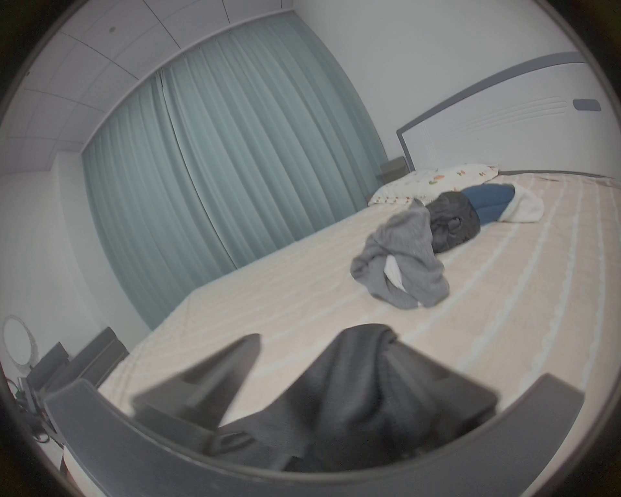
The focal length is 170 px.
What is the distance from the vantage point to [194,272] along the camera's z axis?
1.439 m

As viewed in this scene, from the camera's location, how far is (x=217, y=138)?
3.864ft

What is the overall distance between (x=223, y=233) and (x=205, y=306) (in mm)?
853

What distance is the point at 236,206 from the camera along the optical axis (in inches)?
52.90

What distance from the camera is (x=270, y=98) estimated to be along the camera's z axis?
3.727 feet

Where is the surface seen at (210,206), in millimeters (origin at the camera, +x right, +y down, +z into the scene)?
(-872, -369, 1316)

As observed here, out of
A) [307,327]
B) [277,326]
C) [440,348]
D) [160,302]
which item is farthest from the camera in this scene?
[160,302]

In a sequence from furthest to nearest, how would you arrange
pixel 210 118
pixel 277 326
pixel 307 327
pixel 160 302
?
pixel 160 302 > pixel 210 118 > pixel 277 326 > pixel 307 327

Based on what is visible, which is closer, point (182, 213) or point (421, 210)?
point (421, 210)

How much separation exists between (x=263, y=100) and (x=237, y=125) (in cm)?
32.2

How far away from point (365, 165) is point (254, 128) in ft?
3.417

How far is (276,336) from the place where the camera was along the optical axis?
1.034 feet

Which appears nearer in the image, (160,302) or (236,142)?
(236,142)

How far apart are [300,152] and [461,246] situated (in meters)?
1.341

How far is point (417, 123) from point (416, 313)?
3.976 feet

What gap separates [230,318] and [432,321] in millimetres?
511

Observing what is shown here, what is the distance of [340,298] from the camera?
1.135 feet

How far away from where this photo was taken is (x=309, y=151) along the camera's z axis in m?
1.297

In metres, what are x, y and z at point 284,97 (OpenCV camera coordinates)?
(-0.217, -1.330, 1.148)

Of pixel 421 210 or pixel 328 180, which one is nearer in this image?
pixel 421 210

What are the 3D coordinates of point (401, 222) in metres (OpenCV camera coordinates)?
(0.178, -0.051, 0.298)

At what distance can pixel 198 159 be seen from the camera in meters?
1.201

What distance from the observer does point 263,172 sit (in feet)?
4.268
